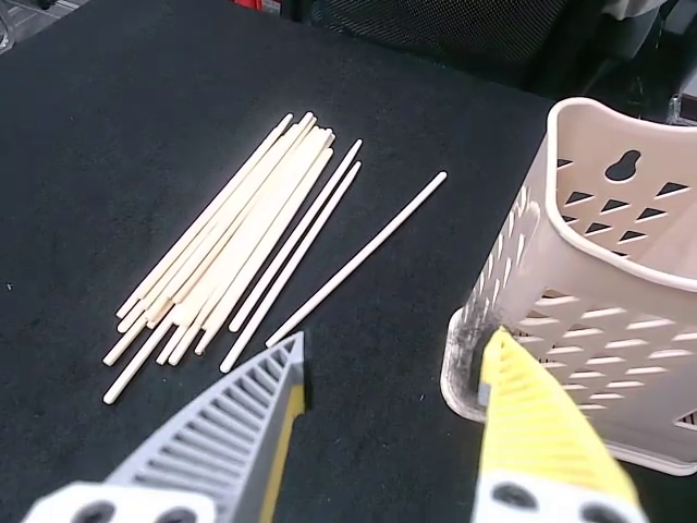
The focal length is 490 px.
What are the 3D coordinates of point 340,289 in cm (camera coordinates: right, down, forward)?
(0.3, 2.2, 31.6)

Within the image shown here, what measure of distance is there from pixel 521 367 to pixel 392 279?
0.680 ft

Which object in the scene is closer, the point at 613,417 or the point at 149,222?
the point at 613,417

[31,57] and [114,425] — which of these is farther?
[31,57]

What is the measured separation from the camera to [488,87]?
0.45 m

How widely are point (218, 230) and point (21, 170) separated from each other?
0.16 m

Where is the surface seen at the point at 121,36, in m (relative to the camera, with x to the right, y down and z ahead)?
(-0.196, -0.200, 0.454)

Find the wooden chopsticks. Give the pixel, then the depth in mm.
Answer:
(234, 256), 323 mm

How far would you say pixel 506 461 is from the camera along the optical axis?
0.09 m

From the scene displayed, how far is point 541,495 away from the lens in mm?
73

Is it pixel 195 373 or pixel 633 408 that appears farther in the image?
pixel 195 373

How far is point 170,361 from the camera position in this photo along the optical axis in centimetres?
28.2

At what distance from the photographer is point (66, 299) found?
305mm

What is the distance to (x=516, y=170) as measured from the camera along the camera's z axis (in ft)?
1.29

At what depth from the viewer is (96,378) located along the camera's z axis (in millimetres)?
277

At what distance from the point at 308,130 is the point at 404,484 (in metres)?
0.27

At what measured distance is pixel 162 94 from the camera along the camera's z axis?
0.41 metres

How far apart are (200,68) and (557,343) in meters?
0.37
